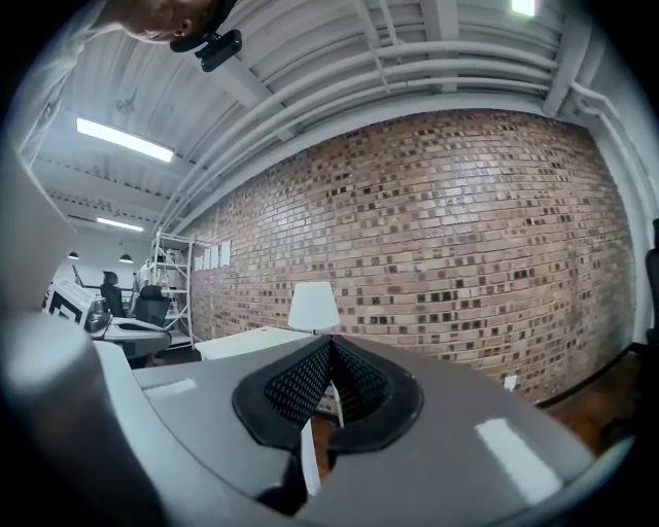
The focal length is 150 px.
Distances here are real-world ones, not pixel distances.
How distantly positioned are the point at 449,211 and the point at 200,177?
2798 millimetres

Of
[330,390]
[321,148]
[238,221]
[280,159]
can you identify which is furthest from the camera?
[238,221]

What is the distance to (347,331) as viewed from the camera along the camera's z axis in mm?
949

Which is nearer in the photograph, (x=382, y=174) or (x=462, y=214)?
(x=462, y=214)

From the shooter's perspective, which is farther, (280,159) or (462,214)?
(280,159)

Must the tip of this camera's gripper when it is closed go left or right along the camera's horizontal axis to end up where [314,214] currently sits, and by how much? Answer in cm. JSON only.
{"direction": "left", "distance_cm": 11.9}

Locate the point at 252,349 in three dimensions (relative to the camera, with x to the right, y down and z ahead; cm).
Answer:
(-43.8, 51.0, 74.6)

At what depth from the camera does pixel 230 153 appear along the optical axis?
1351 mm

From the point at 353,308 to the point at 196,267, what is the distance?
8.412 ft

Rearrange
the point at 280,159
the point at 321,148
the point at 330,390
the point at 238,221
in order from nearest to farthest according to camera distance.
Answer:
the point at 330,390 → the point at 321,148 → the point at 280,159 → the point at 238,221

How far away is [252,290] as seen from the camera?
53.63 inches

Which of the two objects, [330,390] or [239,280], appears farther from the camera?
[239,280]

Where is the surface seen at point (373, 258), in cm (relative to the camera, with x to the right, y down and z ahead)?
(26.1, 0.2, 94.0)

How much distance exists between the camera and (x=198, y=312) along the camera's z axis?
189.7 centimetres

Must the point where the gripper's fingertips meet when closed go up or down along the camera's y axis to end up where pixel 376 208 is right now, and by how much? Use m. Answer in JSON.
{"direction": "up", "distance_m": 0.381}

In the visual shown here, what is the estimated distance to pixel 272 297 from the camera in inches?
49.08

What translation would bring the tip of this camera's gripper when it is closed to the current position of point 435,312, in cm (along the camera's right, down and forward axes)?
(59.0, 24.9, 64.6)

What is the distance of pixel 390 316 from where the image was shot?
2.802ft

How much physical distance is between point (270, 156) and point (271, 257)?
47.41 inches

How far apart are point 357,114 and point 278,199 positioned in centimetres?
110.8

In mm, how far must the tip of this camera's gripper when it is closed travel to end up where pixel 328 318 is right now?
485

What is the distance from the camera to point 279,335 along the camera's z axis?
3.317 ft

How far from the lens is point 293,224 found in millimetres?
1239

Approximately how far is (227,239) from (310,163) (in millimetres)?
1306

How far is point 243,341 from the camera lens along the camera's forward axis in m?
0.855

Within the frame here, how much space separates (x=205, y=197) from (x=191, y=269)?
1301 millimetres

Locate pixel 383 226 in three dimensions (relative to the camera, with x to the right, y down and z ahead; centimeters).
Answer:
(32.9, -19.8, 93.6)
